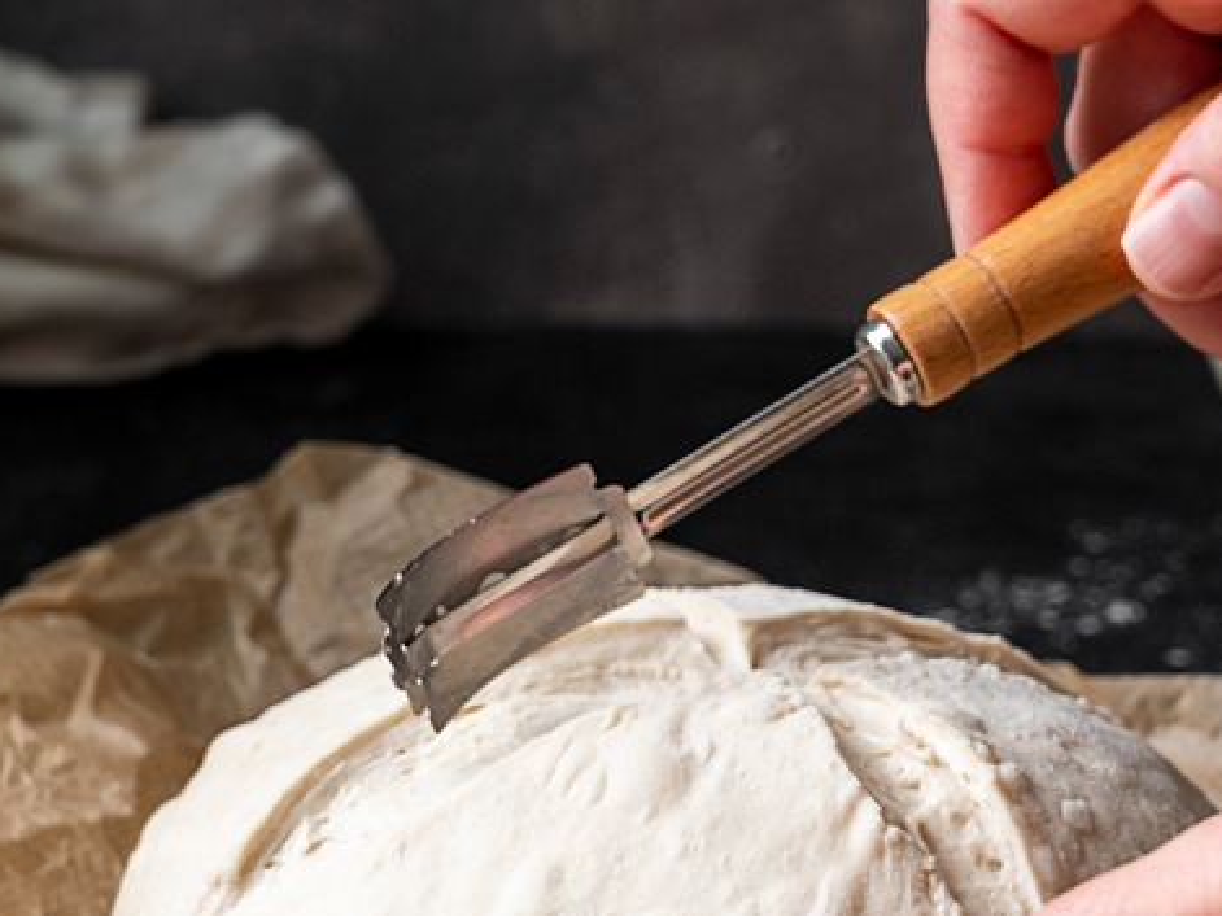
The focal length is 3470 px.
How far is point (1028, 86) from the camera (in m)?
0.510
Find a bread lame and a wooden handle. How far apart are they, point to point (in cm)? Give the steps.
Bread lame: pixel (888, 361), depth ≈ 45.1 cm
Wooden handle: pixel (1031, 271), depth ≈ 45.5 cm
Offset across the image ≈ 2.3 cm
Depth offset = 45.5 − 45.1 = 0.4 cm
Distance = √(offset across the image² + depth offset²) = √(2.3² + 0.4²) = 2.3 cm
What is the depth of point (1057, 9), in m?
0.497
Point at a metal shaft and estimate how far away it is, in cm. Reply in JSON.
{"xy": [777, 432], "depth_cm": 45.1}
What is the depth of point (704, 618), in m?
0.497
